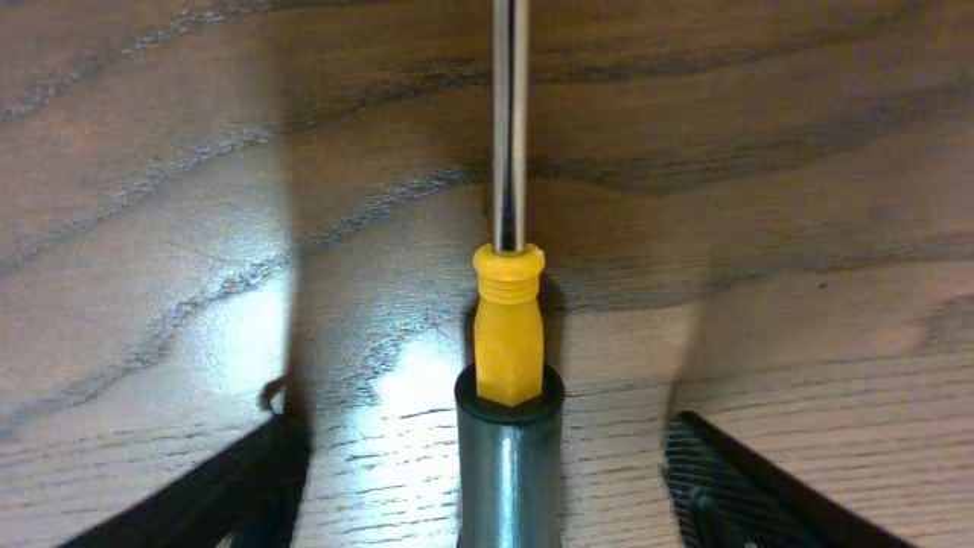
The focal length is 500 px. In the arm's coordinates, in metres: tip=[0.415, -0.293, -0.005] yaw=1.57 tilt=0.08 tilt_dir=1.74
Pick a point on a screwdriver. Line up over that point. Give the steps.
Screwdriver: at (506, 349)
Going straight down, the gripper lands at: (481, 453)
Offset right in the image ~ 0.003 m
Offset up in the image ~ 0.031 m
Image right, in the arm's axes = (cos(yaw), sin(yaw)) = (cos(1.57), sin(1.57)) = (0.001, 1.000)
Image up, in the arm's axes = (-sin(yaw), cos(yaw)) = (-1.000, 0.001)
Move = offset right * image right + offset up * image up = 0.003 * (0.001, 1.000) + 0.031 * (-1.000, 0.001) = (-0.031, 0.003) m
Goal = tip + move = (0.415, -0.293) + (-0.031, 0.003) = (0.384, -0.290) m
Distance to move = sqrt((-0.031)**2 + 0.003**2) = 0.031 m
Lined up before the move (within 0.02 m)? 0.031 >= 0.02, so no
